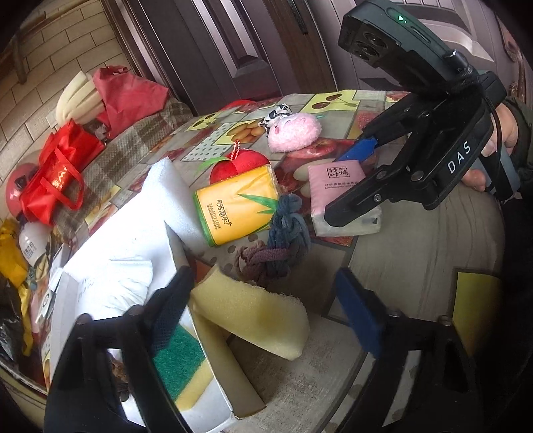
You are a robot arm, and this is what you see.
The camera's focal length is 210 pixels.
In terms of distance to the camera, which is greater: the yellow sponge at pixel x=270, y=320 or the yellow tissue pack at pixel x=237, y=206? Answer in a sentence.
The yellow tissue pack lies farther out.
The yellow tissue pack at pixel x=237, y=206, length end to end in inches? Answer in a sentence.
I'd say 2.8 inches.
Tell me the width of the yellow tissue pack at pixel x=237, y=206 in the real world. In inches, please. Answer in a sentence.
I'd say 1.9 inches.
